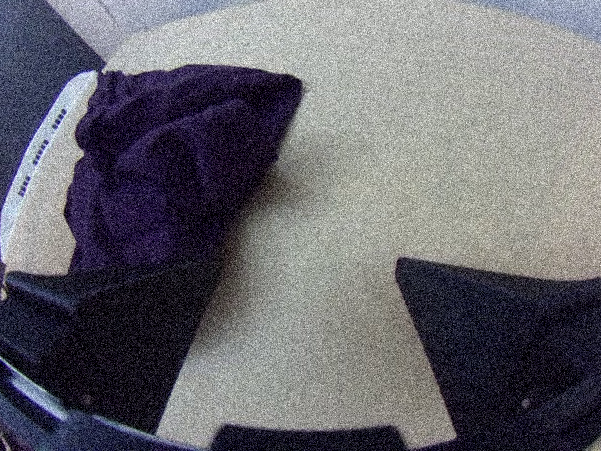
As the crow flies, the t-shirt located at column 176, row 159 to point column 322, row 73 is 5.6 inches.
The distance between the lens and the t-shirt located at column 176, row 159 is 5.7 inches.
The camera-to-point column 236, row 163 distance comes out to 6.2 inches.
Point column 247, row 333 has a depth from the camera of 6.5 inches.
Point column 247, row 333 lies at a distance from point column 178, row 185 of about 3.8 inches.
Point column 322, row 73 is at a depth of 8.4 inches.
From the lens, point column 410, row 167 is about 6.3 inches away.
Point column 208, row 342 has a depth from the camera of 6.8 inches.
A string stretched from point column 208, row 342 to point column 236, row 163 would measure 4.6 inches.
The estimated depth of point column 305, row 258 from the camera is 6.6 inches.
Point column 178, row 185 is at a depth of 5.8 inches.
